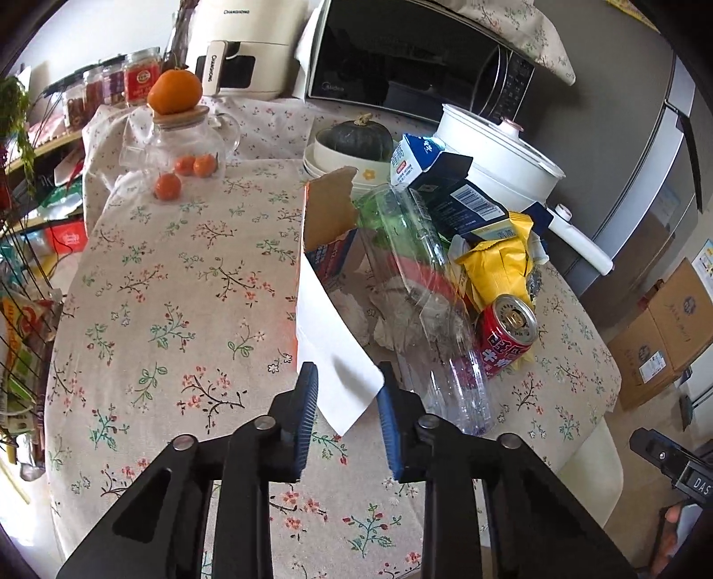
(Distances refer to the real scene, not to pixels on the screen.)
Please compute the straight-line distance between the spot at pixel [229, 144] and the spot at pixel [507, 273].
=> About 44.5 cm.
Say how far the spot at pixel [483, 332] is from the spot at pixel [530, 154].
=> About 26.6 cm.
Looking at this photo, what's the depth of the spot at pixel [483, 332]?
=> About 19.2 cm.
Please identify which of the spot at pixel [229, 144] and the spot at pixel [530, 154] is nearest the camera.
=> The spot at pixel [530, 154].
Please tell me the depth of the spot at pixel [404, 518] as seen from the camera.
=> About 15.1 cm.
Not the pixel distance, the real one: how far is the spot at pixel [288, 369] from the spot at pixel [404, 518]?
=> About 15.1 cm.
